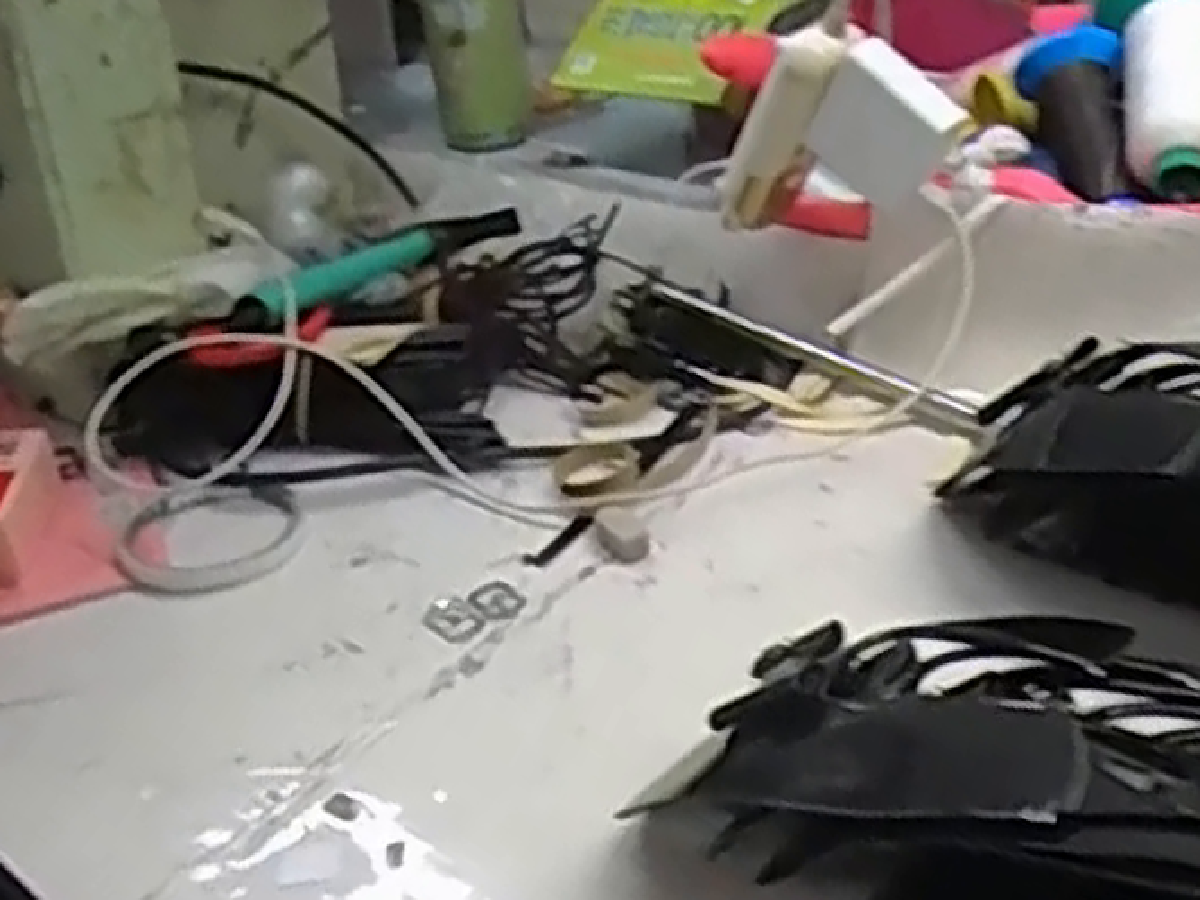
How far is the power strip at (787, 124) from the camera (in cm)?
76.2
